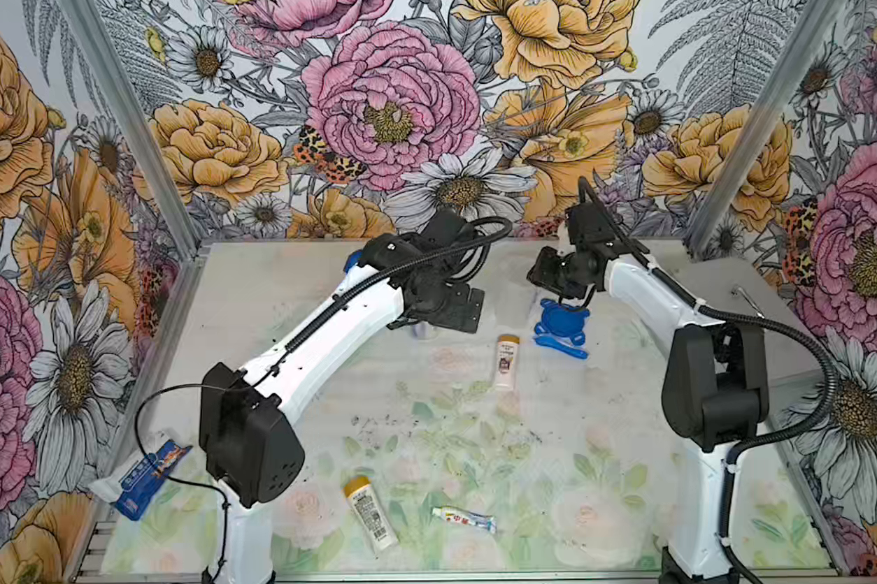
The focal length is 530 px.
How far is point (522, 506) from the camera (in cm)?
85.8
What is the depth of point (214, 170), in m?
1.125
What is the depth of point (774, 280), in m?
1.007
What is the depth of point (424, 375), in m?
1.016
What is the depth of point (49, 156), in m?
0.807
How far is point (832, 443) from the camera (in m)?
0.872
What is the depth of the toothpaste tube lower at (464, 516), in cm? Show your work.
Real size: about 10.4 cm
Edges: (432, 508), (497, 525)
Size in pixels = sqrt((497 - 432)^2 + (525 - 508)^2) = 67 px
Depth = focal length * real size / size in pixels = 530 * 10.4 / 67 = 82.3 cm
